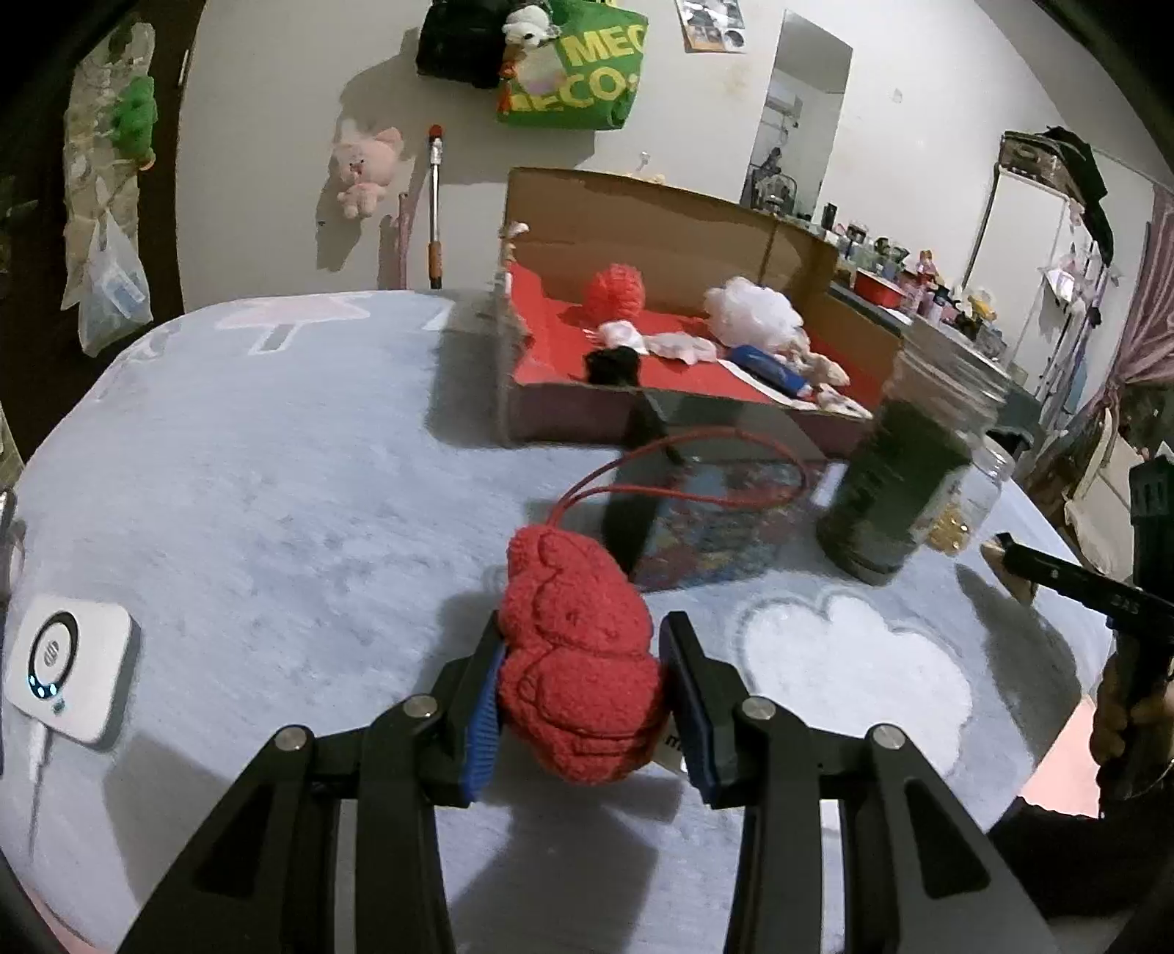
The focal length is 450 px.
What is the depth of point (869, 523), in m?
0.184
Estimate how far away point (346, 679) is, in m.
0.122
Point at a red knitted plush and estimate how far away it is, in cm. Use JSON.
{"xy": [580, 690], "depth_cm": 8.7}
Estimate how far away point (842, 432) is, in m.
0.251
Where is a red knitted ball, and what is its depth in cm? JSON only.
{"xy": [613, 296], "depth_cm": 34.4}
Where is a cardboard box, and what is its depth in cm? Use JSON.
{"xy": [687, 243], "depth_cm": 39.4}
